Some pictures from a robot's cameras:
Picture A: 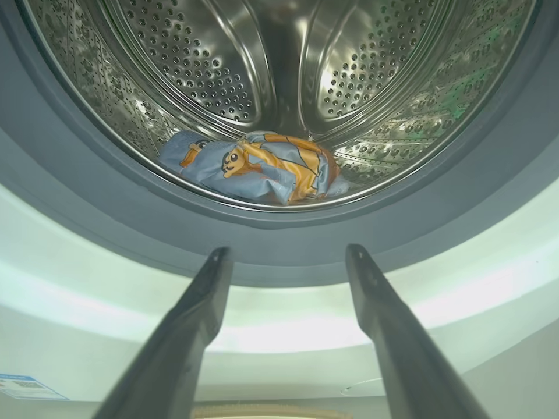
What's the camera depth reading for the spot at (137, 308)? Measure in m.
About 0.191 m
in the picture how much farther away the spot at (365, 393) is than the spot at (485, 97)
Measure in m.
About 0.196 m
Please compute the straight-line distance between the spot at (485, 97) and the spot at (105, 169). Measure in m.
About 0.258 m
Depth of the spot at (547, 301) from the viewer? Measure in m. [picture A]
About 0.213 m
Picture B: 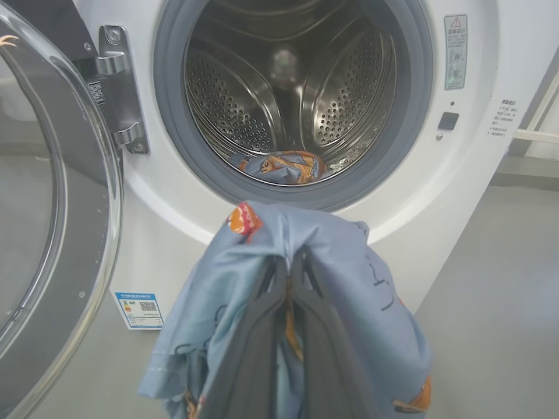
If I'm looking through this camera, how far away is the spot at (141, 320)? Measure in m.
About 0.536 m
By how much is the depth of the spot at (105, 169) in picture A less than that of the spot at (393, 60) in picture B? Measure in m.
0.174 m
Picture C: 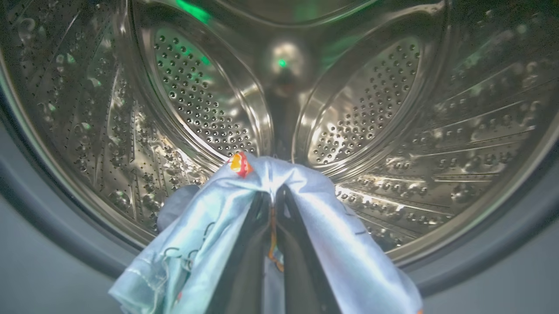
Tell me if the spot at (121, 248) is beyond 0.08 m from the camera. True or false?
True
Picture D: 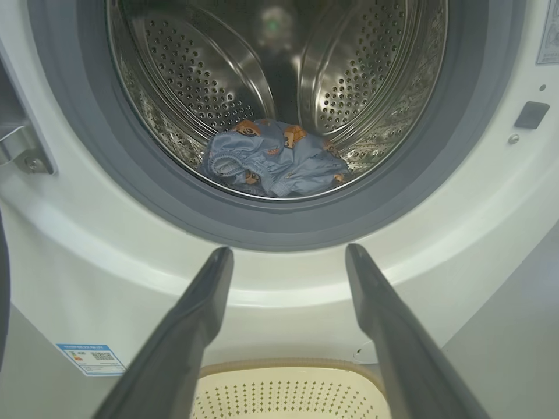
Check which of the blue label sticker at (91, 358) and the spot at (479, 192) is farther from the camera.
The blue label sticker at (91, 358)
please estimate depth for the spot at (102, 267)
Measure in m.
About 0.278 m
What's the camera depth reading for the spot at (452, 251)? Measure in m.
About 0.304 m
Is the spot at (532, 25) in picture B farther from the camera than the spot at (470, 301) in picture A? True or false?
True
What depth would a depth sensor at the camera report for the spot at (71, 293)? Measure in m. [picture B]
About 0.237 m
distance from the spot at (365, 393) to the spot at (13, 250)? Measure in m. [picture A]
About 0.415 m
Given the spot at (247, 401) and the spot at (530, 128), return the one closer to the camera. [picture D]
The spot at (530, 128)
